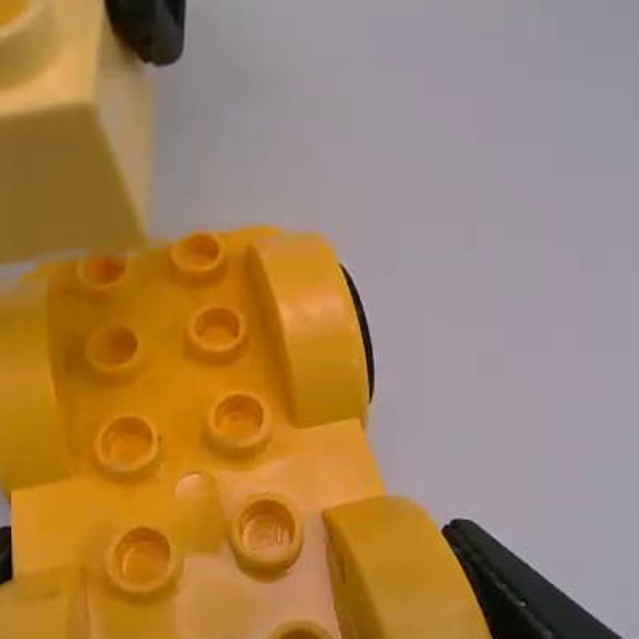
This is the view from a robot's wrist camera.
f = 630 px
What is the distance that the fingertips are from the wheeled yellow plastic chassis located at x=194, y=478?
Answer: 2 cm
